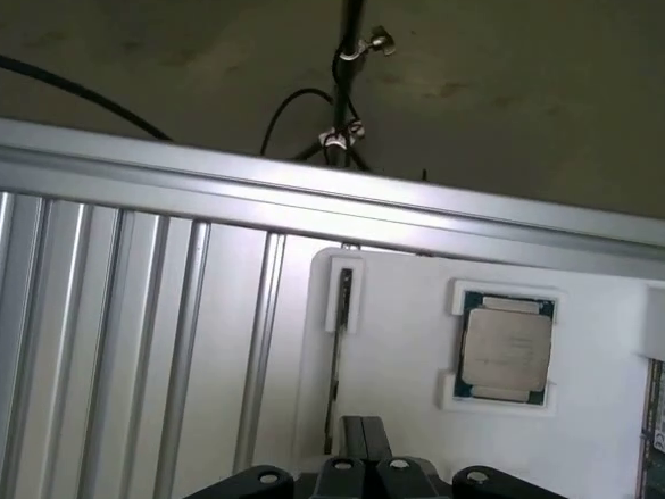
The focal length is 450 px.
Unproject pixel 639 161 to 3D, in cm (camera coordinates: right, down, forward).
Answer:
(78.0, -22.2, 113.9)

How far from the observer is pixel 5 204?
0.232 m

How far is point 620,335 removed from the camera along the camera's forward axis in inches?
9.17

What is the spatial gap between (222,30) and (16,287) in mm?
1068

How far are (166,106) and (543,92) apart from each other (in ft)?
3.111

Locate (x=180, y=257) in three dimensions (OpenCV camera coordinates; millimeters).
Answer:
(-80, 4, 235)

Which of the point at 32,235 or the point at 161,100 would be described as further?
the point at 161,100

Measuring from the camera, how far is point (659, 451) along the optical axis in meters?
0.220

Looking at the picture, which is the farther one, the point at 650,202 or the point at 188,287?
the point at 650,202

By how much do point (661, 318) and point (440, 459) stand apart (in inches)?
5.16

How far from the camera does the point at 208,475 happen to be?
0.230m

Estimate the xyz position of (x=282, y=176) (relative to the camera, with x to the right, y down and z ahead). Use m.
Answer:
(-0.027, -0.038, 0.238)

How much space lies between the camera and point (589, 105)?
114.8cm

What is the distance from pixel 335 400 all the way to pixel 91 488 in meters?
0.136

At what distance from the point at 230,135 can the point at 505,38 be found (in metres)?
0.741

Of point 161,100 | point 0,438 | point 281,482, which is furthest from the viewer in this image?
point 161,100

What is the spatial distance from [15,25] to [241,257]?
1.262 m

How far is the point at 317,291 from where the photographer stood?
0.231m

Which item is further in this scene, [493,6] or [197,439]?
[493,6]

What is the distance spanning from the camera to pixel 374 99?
1.128 m

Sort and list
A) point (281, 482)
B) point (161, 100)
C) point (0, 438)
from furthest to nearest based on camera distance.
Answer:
1. point (161, 100)
2. point (0, 438)
3. point (281, 482)

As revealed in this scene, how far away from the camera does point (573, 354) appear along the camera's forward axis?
23.1 centimetres

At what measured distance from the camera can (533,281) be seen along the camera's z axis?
231mm
